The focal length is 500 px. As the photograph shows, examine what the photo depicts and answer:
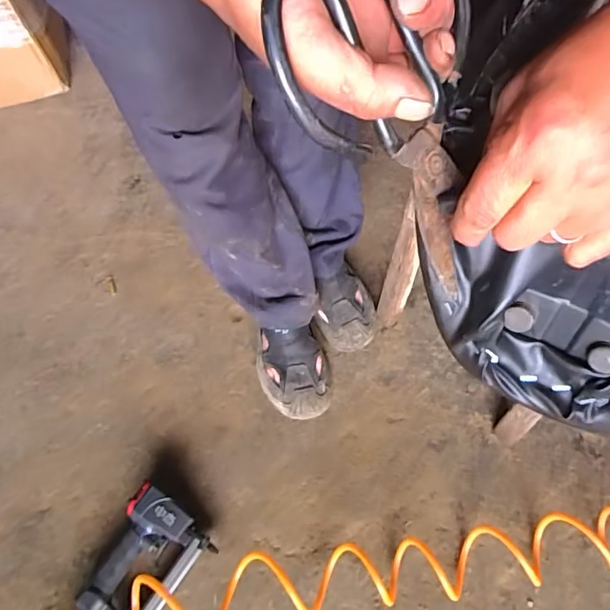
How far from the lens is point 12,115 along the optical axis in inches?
48.66

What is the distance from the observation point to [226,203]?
60.3cm

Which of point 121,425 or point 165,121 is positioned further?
point 121,425

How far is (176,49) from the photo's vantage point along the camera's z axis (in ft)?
1.481

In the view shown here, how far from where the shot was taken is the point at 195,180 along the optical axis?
0.560 metres

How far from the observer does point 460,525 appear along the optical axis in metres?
0.695

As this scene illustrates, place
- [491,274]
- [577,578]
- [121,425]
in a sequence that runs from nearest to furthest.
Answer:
[491,274] → [577,578] → [121,425]

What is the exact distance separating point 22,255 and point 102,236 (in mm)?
157

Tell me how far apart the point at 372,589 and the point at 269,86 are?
0.680 meters

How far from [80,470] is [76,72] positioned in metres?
1.027

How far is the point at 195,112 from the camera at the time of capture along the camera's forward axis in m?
0.489

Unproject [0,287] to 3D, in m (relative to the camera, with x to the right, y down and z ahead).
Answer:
(-0.586, -0.033, 0.986)

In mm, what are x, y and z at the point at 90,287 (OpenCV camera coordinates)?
(-407, -32, 965)

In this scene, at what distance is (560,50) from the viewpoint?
21.2cm

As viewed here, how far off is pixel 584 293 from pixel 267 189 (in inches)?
18.45

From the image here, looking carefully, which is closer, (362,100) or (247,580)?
(362,100)

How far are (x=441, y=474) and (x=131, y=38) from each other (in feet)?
2.205

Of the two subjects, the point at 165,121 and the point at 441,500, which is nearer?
the point at 165,121

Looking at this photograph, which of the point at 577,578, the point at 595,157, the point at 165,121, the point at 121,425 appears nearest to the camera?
the point at 595,157

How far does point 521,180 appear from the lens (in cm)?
22.0

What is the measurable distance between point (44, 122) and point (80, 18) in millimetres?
922

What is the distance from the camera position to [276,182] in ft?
2.347

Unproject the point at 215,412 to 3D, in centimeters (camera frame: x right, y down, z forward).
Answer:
(-14.7, 17.8, 81.9)
